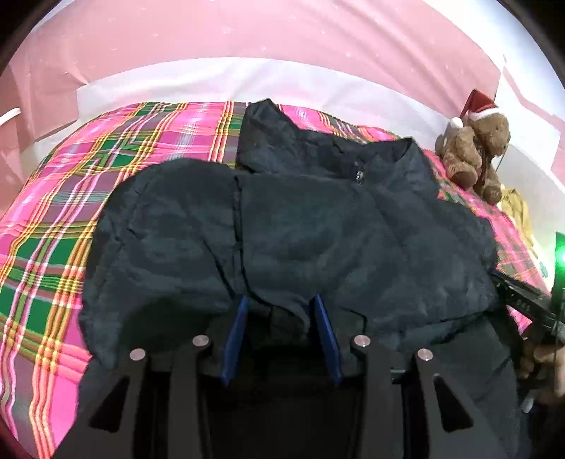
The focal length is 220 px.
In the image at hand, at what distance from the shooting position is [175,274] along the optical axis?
4.38 inches

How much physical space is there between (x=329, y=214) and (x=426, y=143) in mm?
886

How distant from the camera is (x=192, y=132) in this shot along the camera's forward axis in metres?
0.361

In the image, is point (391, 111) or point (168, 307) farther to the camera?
point (391, 111)

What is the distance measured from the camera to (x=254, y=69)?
1.591 ft

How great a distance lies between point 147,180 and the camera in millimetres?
132

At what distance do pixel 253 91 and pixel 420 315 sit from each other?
0.678m

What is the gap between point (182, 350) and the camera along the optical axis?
65mm

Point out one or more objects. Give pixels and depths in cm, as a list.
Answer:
- dark padded nylon jacket (300, 226): 13.2 cm

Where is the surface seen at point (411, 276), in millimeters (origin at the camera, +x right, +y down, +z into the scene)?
(91, 24, 128)

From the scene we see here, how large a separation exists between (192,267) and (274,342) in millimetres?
61

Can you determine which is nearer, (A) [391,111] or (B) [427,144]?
(A) [391,111]

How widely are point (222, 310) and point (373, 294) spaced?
0.087 metres

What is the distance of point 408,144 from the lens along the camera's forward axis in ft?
0.967

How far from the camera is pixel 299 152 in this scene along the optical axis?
24.3 cm

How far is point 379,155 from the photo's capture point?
28.1 cm

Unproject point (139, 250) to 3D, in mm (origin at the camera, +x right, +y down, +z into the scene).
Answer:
(-84, 5, 112)

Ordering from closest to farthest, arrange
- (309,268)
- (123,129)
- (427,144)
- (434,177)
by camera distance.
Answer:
(309,268) < (434,177) < (123,129) < (427,144)
